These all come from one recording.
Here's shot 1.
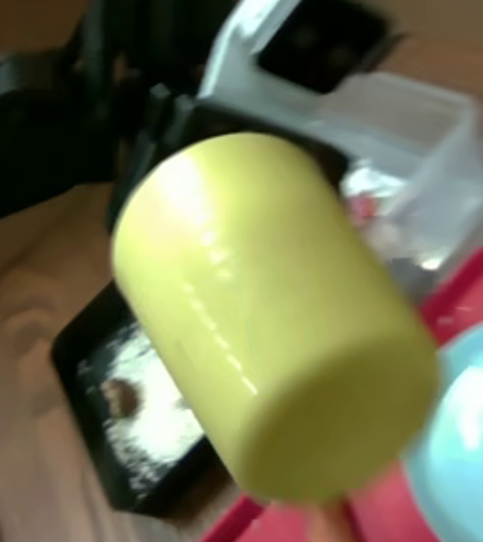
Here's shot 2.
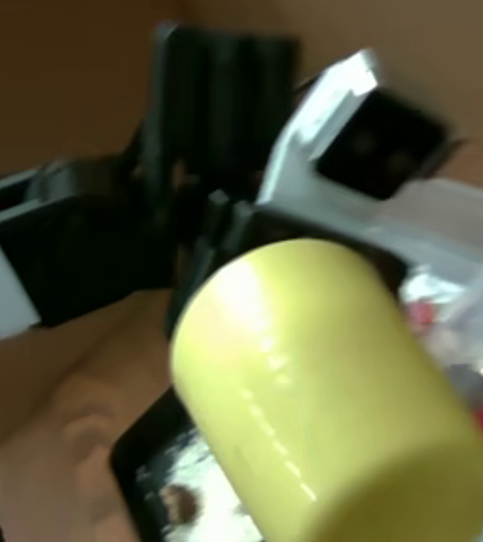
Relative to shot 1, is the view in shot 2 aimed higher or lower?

higher

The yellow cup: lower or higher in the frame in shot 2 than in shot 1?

lower

